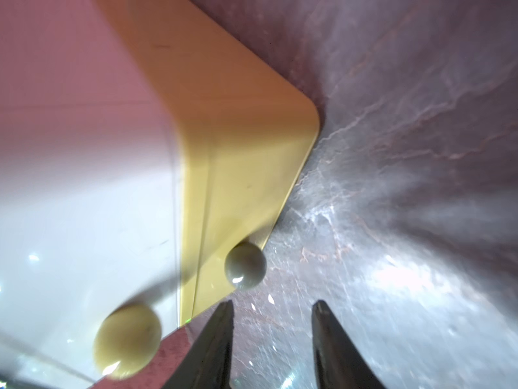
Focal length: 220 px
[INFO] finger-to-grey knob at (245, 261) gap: 46 millimetres
